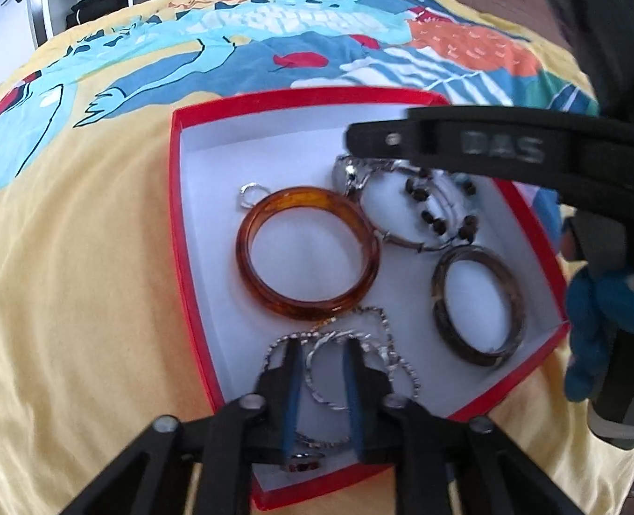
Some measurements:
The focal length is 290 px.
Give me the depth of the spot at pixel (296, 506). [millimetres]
about 87 millimetres

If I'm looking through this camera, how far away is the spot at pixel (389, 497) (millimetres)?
about 91 millimetres

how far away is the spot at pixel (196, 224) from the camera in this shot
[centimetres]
about 14.7 centimetres

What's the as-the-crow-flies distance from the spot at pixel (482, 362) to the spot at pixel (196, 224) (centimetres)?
about 17.3 centimetres

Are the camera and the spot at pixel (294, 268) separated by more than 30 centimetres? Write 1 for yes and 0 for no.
0

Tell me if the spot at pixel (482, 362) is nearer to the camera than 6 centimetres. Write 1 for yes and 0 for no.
0

